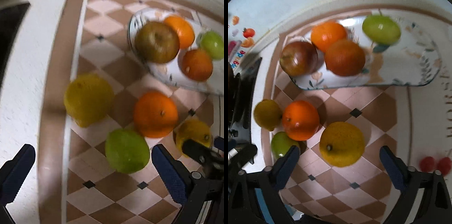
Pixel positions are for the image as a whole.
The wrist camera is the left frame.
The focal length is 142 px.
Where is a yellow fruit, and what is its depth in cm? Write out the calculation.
Location: (88, 99)
Edge pixels: (69, 116), (107, 81)
Size in the image = sqrt((107 - 69)**2 + (116 - 81)**2) = 52 px
Actual size ~ 6.0 cm
Depth = focal length * actual size / size in the image = 142 * 6.0 / 52 = 16.4 cm
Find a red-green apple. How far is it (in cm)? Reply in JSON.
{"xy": [157, 42], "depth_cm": 15.3}
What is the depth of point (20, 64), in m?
0.225
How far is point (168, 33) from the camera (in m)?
0.148
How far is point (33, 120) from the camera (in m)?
0.208
